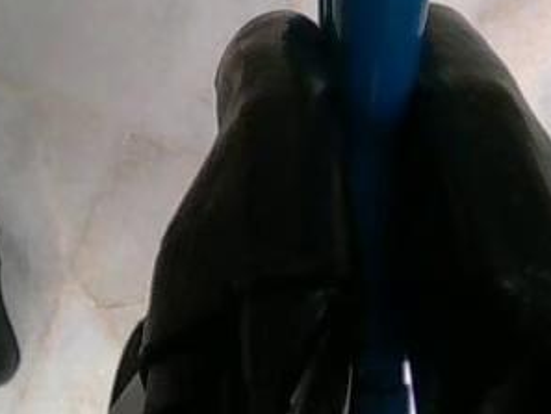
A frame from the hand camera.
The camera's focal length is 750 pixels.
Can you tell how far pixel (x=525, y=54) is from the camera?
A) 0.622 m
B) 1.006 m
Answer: A) 0.622 m
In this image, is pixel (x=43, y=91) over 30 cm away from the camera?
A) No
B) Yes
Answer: B) Yes
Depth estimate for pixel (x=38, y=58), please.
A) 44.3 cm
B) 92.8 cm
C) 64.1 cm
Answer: C) 64.1 cm
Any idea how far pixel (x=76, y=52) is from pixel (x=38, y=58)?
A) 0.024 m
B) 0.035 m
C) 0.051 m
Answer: B) 0.035 m
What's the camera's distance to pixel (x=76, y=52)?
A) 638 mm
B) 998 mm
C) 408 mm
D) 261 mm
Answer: A) 638 mm
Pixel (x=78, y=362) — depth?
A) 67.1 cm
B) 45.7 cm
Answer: A) 67.1 cm
